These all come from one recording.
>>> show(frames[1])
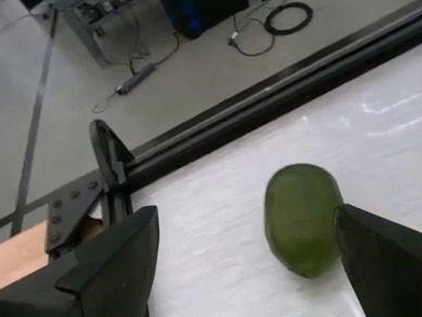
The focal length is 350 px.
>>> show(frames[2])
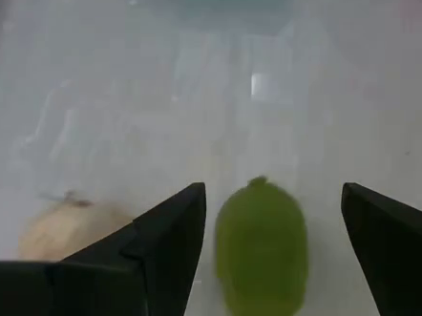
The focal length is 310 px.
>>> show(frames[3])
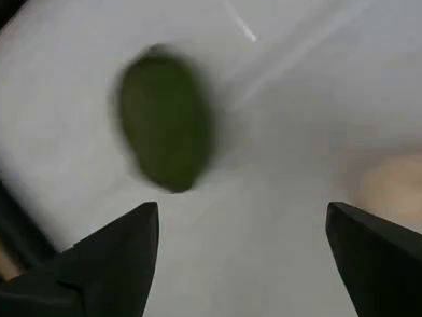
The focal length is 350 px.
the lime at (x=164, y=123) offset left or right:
Left by 32 millimetres.
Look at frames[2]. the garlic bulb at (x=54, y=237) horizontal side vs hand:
Left.
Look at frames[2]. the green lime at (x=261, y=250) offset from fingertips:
Left by 5 millimetres / down by 38 millimetres / forward by 21 millimetres.
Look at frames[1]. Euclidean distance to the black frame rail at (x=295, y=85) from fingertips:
231 millimetres.
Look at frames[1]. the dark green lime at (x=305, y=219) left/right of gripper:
Right.
